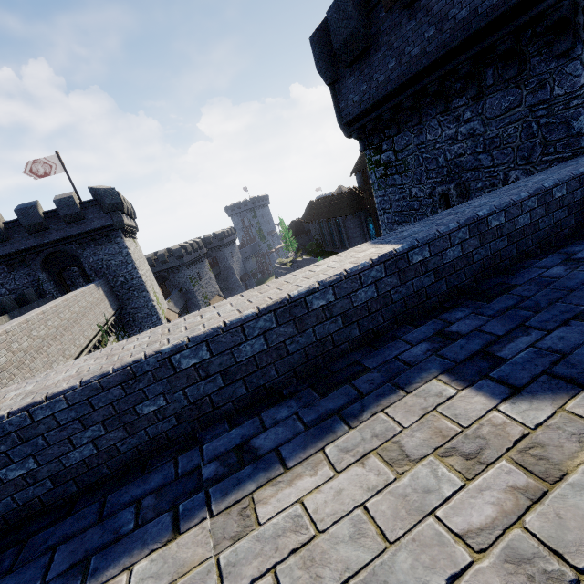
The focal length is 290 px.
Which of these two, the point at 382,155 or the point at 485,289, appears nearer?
the point at 485,289

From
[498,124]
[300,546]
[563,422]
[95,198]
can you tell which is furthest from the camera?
[95,198]

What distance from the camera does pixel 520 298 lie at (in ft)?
11.9

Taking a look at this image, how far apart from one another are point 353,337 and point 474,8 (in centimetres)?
857

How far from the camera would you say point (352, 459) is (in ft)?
7.32

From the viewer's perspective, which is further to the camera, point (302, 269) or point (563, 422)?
point (302, 269)

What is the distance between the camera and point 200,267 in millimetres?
55500

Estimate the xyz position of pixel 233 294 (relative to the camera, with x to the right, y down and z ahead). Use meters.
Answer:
(-14.41, 0.56, 71.50)

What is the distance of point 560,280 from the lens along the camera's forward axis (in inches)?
146

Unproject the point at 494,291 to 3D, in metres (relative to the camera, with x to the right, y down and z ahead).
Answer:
(2.79, -0.01, 4.03)

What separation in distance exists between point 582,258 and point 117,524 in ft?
20.5

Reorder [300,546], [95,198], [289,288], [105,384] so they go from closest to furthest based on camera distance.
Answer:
[300,546], [105,384], [289,288], [95,198]

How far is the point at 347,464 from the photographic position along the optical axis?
87.0 inches

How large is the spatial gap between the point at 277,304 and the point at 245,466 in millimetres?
1541

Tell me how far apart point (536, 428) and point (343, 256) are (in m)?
2.73

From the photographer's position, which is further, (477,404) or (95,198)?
(95,198)

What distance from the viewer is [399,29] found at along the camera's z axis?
8.61 m

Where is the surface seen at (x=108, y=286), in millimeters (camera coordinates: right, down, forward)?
(-15053, -486, 23906)

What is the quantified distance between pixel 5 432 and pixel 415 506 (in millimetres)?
3232

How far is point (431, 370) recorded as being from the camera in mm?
2881

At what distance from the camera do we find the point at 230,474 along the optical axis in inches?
95.7

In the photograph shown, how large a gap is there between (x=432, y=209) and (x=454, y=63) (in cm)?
427

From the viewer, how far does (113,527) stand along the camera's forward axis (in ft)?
7.55
